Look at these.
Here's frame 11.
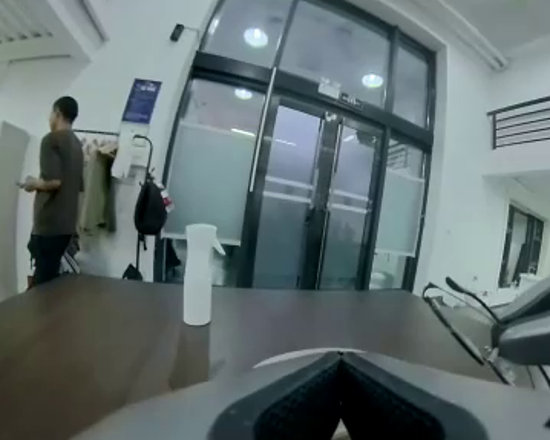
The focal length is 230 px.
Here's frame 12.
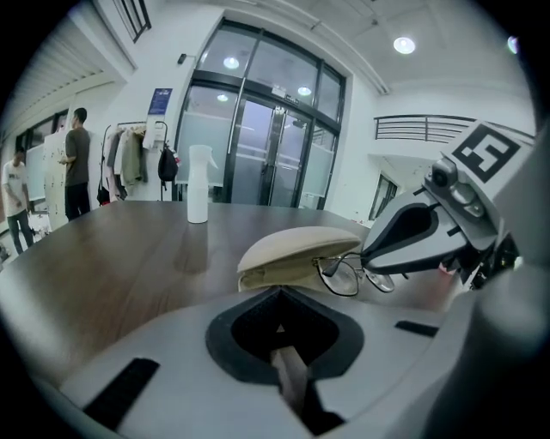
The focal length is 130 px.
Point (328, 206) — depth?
10.5 feet
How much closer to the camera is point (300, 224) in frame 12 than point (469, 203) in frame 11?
7.5 feet
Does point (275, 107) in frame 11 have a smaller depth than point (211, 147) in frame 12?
no
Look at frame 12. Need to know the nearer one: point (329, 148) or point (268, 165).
point (268, 165)
